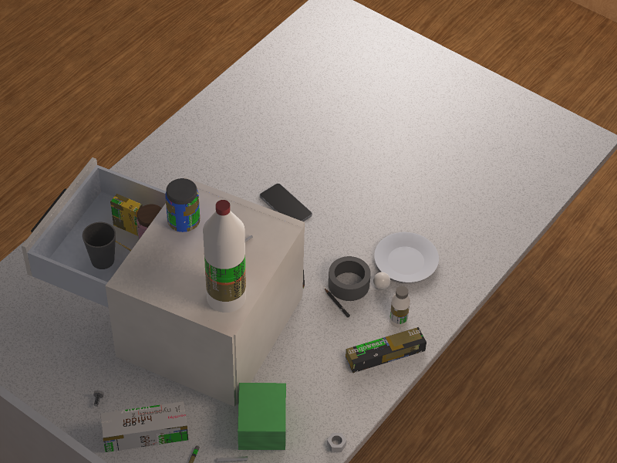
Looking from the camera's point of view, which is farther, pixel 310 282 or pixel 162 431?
pixel 310 282

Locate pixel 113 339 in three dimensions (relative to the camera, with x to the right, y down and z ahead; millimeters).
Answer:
(-459, 255, 3229)

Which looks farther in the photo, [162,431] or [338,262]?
[338,262]

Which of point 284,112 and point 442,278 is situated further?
point 284,112

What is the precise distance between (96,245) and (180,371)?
1.203ft

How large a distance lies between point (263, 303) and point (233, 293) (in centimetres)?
14.2

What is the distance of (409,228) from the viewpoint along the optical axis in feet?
11.683

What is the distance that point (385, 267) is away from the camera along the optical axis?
3.462m

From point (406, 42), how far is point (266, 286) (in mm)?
1220

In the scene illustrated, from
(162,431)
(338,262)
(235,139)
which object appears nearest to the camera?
(162,431)

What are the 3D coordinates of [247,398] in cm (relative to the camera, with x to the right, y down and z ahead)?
(-13.8, 38.0, 312.0)

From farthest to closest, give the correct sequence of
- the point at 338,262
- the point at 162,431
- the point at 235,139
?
the point at 235,139
the point at 338,262
the point at 162,431

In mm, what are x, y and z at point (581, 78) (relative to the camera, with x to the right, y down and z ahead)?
(965, -542, 4854)

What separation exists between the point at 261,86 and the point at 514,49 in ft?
4.571

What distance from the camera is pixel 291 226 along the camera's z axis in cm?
319.5

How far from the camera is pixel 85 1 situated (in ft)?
16.593

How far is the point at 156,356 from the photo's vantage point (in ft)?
10.480

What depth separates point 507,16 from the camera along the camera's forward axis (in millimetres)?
5057

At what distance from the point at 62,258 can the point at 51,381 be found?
293 mm

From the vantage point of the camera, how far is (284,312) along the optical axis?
10.836ft

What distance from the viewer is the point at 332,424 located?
10.418 ft

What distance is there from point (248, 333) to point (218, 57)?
1.997 meters

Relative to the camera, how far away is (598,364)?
4065mm
